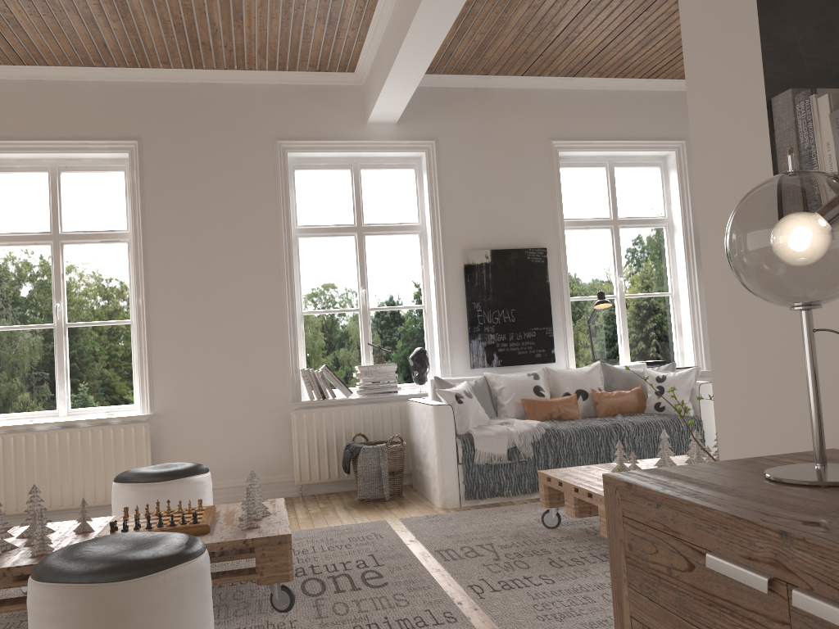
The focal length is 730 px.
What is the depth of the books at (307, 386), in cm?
534.8
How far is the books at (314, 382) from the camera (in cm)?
534.7
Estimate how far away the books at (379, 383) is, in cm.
545.2
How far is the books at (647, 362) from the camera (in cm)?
592.7
